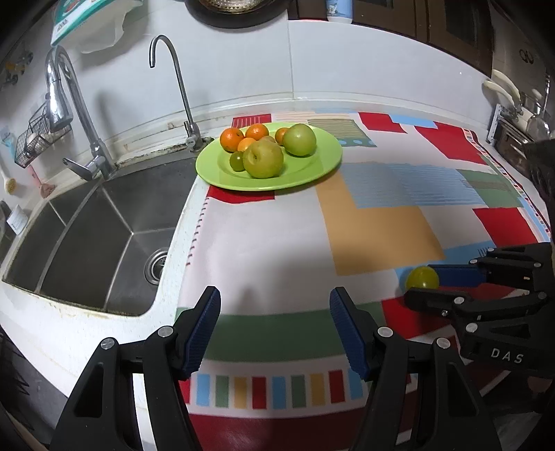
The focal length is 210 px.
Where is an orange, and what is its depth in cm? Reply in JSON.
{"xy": [230, 138], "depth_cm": 30.7}
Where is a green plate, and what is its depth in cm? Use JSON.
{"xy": [214, 169], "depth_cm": 28.1}
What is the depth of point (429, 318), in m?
0.137
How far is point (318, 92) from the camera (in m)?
0.413
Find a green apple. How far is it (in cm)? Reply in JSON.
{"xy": [263, 159], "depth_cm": 23.8}
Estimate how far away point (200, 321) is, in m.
0.084
